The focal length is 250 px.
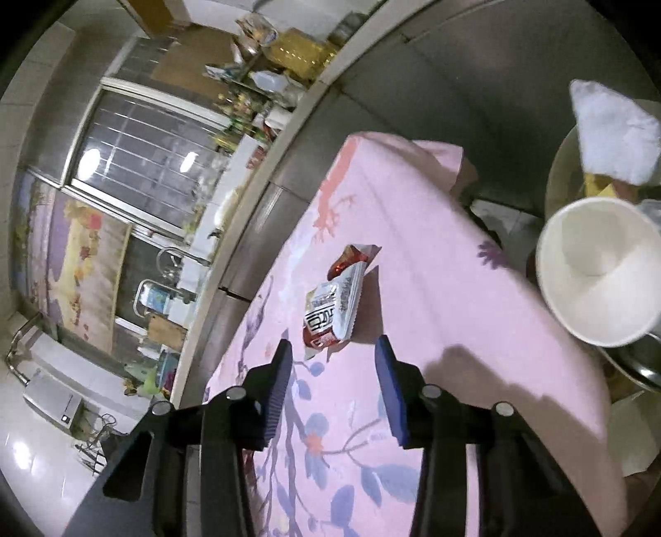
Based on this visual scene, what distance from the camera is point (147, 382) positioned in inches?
50.65

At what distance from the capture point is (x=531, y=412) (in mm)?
72

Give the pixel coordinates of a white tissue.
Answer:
(612,132)

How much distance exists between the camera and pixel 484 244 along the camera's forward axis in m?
0.123

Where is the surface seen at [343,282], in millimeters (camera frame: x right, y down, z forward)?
(10, 0, 209)

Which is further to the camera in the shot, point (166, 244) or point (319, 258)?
point (166, 244)

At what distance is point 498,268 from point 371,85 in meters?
0.646

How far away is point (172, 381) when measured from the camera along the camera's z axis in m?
1.170

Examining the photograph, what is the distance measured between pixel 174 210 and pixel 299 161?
0.924 m

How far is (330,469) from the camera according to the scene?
6.70 inches

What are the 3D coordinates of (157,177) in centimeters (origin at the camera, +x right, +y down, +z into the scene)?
(-99.2, -59.6, 110.5)

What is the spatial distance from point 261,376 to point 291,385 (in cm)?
20.5

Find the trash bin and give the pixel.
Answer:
[557, 173]

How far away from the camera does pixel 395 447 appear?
0.132 meters

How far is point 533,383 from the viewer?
7.7 cm

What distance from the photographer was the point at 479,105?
1.123 ft

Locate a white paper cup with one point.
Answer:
(600, 268)

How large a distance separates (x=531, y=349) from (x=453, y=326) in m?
0.050

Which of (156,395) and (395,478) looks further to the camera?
(156,395)

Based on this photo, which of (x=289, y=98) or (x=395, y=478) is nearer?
(x=395, y=478)
